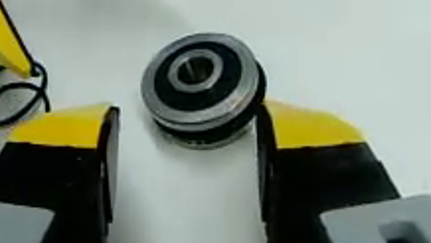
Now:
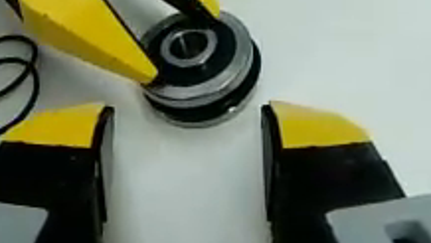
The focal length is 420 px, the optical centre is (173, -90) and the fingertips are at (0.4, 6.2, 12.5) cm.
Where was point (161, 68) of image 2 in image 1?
[168, 93]
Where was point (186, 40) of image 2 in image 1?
[193, 65]
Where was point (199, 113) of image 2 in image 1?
[206, 136]
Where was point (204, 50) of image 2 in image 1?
[210, 75]
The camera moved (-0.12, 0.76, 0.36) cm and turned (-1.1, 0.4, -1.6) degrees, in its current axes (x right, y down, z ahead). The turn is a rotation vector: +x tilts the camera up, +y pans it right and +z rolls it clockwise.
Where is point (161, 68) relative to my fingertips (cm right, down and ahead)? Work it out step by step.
Match in image 1: (168, 93)
Lens distortion: too large to triangulate
Estimated depth ≈ 13.2 cm
Right of the camera ≈ -0.4 cm
Down from the camera ≈ 5.2 cm
From the fingertips = (right, down, depth) − fingertips = (-0.4, 5.2, 13.2) − (0.4, 6.2, 12.5) = (-0.8, -1.0, 0.7) cm
Between the fingers? maybe
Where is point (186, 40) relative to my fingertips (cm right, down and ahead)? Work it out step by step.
Match in image 1: (193, 65)
Lens distortion: too large to triangulate
Estimated depth ≈ 13.9 cm
Right of the camera = (x − centre x) × depth ÷ focal length = (186 − 173) × 13.9 ÷ 420 = 0.4 cm
Down from the camera = (y − centre y) × depth ÷ focal length = (40 − (-90)) × 13.9 ÷ 420 = 4.3 cm
From the fingertips = (right, down, depth) − fingertips = (0.4, 4.3, 13.9) − (0.4, 6.2, 12.5) = (0.0, -1.9, 1.4) cm
Between the fingers? maybe
